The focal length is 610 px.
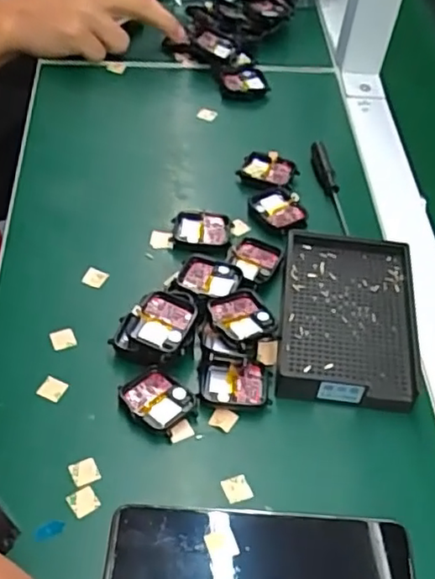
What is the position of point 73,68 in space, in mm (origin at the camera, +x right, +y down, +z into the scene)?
(-145, -213, 664)

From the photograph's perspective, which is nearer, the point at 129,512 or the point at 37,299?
the point at 129,512

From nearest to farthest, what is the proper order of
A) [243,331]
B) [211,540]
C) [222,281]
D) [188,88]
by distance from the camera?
[211,540], [243,331], [222,281], [188,88]

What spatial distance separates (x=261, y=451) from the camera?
371 mm

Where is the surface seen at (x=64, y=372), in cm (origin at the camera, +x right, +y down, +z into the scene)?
(-10.3, 5.7, 40.5)

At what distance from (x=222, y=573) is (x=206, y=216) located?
0.947 ft

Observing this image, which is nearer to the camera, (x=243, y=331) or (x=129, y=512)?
(x=129, y=512)

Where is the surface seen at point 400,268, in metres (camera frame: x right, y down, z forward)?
(0.135, -0.012, 0.466)

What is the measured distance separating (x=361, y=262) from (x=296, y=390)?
12.9cm

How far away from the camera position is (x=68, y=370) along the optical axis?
406 millimetres

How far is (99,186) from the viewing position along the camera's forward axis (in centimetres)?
53.5

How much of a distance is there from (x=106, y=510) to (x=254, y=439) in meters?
0.103

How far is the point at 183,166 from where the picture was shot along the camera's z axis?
1.841 ft

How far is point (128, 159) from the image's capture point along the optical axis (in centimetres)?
56.4

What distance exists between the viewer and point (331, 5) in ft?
2.607

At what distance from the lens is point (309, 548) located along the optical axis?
0.314 meters

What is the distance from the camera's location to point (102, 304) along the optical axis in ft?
1.476

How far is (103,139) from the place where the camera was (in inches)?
23.25

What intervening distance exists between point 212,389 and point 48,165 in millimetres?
261

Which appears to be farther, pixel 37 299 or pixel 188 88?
pixel 188 88

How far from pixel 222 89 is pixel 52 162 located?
195mm

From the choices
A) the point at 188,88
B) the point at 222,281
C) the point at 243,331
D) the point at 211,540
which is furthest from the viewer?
the point at 188,88

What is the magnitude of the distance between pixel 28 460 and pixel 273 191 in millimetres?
300
